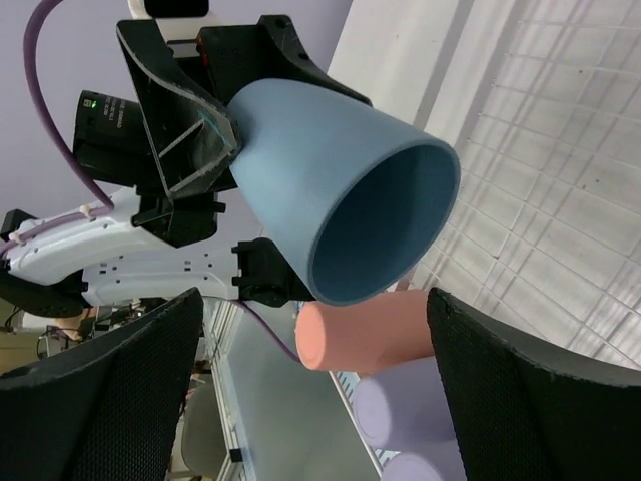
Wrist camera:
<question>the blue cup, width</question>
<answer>For the blue cup, the width is 9.3 cm.</answer>
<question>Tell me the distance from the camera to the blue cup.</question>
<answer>The z-distance from the camera to the blue cup is 13.5 cm.</answer>
